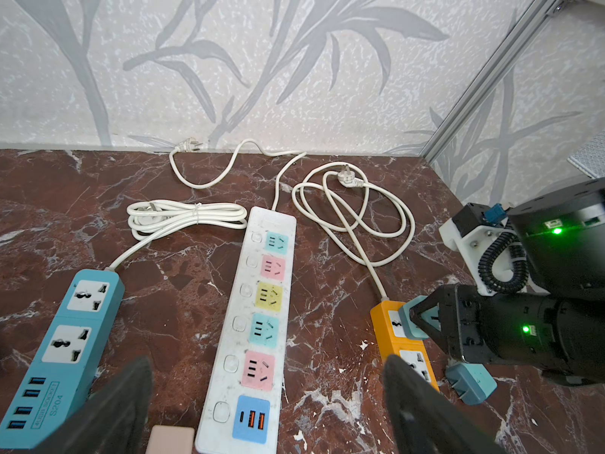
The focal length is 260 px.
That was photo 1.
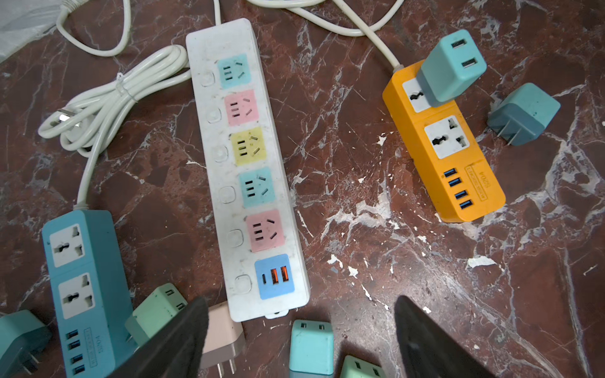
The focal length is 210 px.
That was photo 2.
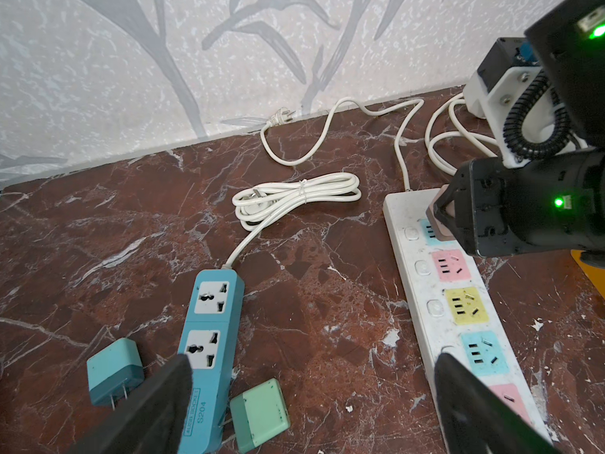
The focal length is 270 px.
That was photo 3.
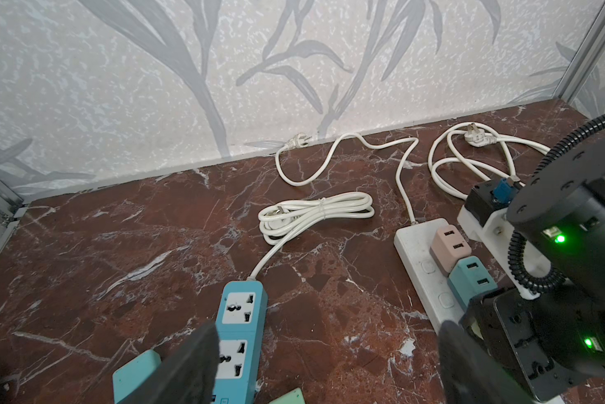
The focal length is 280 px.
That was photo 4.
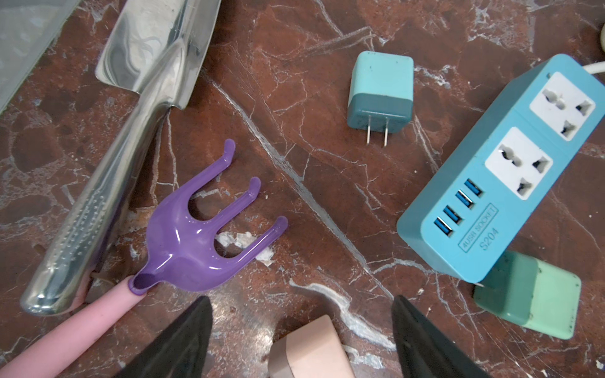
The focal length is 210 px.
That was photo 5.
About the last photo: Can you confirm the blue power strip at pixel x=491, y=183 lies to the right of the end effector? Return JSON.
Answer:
{"estimate": true}
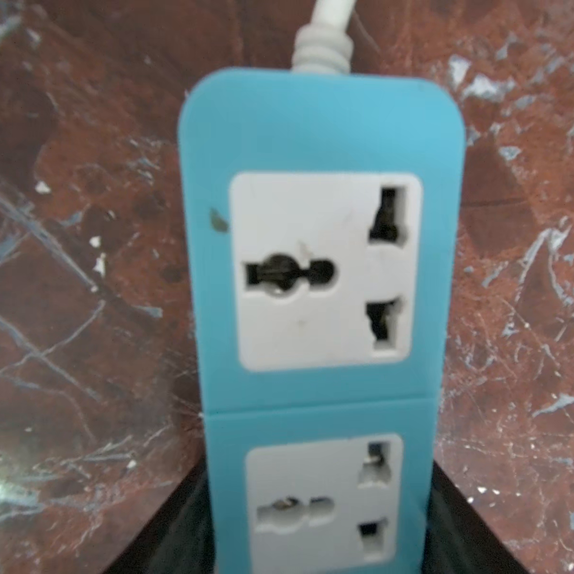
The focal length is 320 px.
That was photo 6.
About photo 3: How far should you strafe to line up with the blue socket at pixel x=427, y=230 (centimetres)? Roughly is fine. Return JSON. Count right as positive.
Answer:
{"right_cm": 14}
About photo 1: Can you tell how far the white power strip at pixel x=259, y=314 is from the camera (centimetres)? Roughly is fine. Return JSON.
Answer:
{"estimate_cm": 32}
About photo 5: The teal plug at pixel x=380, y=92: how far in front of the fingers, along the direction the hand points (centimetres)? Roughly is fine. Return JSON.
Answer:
{"estimate_cm": 9}
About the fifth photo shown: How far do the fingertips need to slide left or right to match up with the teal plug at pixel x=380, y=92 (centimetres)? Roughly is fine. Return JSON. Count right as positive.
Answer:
{"right_cm": 6}
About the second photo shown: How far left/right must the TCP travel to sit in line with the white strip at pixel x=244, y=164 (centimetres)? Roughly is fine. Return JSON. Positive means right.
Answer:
{"right_cm": -6}
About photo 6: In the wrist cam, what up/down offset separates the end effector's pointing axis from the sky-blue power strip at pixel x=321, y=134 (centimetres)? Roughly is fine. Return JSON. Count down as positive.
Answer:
{"down_cm": -8}
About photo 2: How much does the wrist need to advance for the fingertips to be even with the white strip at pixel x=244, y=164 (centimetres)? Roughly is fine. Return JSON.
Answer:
{"estimate_cm": 15}
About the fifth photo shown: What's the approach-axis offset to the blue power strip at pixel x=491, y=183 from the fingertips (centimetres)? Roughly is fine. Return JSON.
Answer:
{"estimate_cm": 6}
